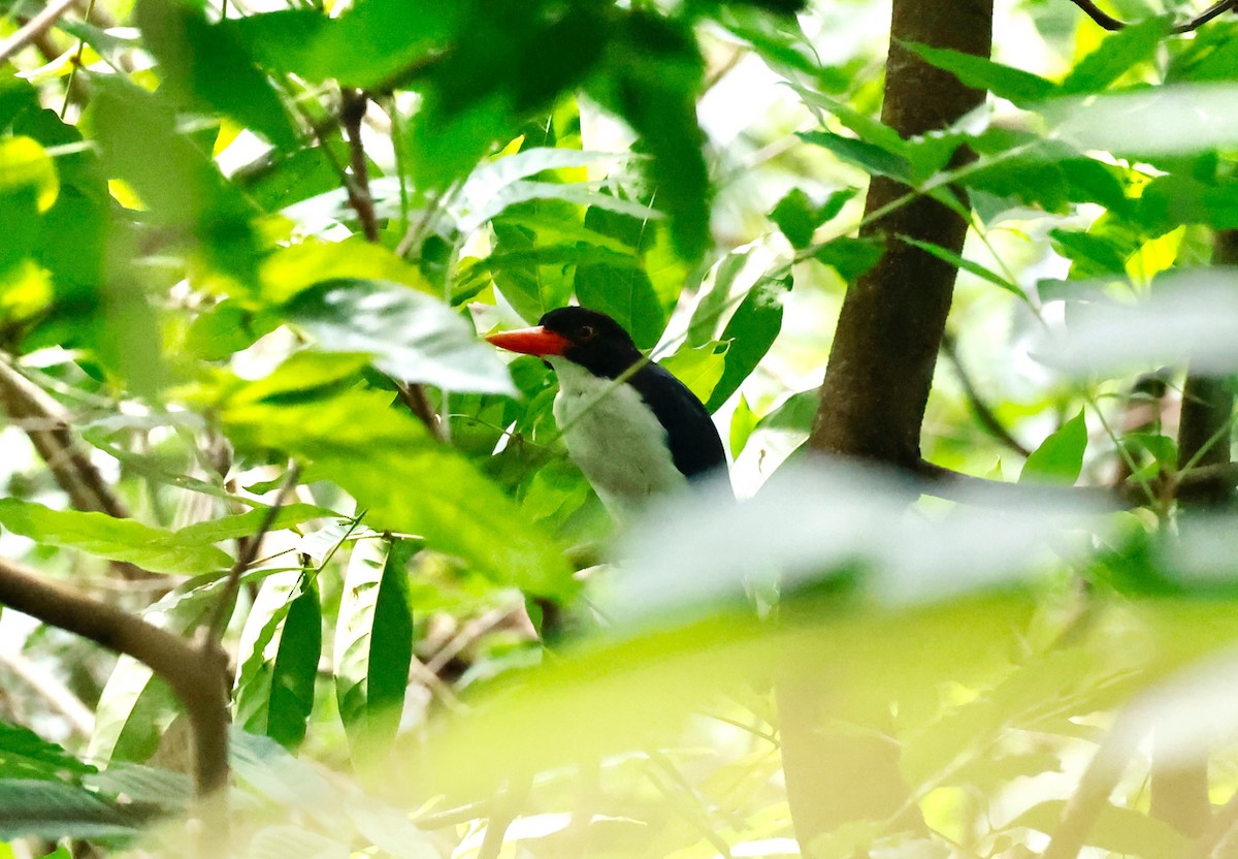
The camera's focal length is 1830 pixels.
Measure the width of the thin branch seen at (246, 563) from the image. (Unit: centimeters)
0.6
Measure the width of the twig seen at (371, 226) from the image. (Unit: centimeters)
0.7
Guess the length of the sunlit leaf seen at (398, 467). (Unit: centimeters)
13.9
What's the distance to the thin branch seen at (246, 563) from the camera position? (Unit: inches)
28.1
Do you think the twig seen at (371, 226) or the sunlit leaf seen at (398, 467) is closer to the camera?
sunlit leaf
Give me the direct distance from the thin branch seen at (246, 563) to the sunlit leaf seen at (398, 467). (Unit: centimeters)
9.2
